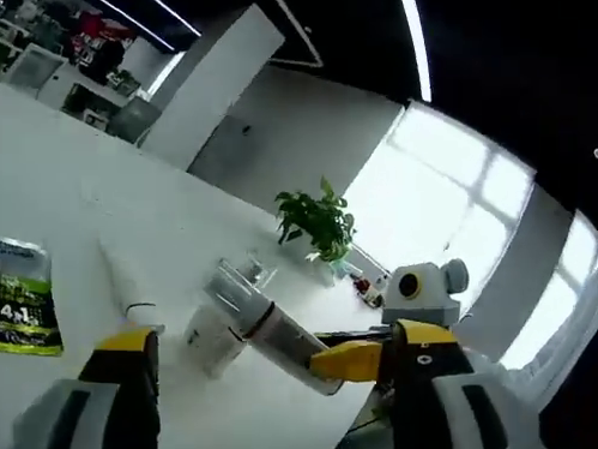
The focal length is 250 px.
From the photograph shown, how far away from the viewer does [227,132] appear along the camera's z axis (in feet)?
11.539

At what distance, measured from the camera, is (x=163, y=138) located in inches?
96.30

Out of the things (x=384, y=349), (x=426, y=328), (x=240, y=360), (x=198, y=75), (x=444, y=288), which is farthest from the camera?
(x=198, y=75)

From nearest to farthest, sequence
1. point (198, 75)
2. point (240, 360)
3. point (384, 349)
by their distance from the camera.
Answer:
point (384, 349) → point (240, 360) → point (198, 75)

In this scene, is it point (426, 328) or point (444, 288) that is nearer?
point (426, 328)

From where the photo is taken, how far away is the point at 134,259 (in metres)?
0.350

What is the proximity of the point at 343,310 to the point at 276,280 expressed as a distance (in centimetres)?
31.9

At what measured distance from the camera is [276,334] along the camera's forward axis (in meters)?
0.131

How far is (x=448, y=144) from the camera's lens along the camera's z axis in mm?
2306

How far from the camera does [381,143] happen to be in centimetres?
261.6

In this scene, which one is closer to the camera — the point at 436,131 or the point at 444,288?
the point at 444,288

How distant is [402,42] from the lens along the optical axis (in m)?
1.957

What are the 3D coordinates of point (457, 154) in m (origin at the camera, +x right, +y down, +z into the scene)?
(1.714, -0.715, 2.253)

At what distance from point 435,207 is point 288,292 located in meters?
2.131

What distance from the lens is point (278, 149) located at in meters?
3.074

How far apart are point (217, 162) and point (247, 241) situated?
2.915 m

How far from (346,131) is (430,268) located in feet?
9.279

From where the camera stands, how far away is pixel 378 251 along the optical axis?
2.429 meters

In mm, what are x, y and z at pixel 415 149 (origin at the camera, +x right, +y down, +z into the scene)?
(1281, -791, 2466)

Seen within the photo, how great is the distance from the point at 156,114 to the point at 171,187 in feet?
4.471

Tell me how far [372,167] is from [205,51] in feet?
7.570

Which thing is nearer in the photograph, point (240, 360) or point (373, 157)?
point (240, 360)

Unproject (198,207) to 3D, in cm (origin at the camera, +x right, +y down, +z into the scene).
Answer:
(-34.7, -5.8, 82.4)
